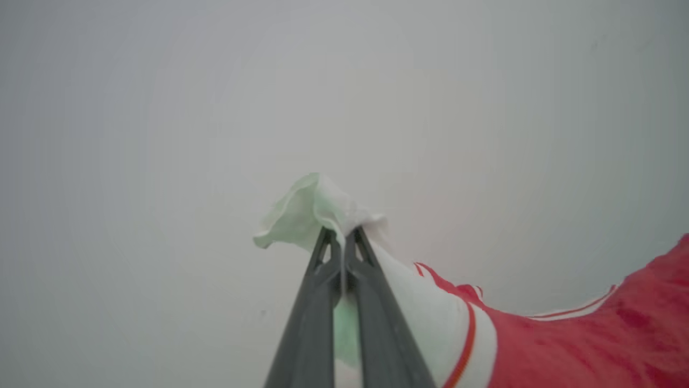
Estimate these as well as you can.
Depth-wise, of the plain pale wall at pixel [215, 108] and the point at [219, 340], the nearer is the point at [219, 340].
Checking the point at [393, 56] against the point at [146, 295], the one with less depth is the point at [146, 295].
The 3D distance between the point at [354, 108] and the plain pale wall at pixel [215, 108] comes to 206 millimeters.
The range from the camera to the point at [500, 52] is 437 millimeters.
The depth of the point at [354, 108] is 405 millimeters.
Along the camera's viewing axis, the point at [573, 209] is 382 millimeters out.
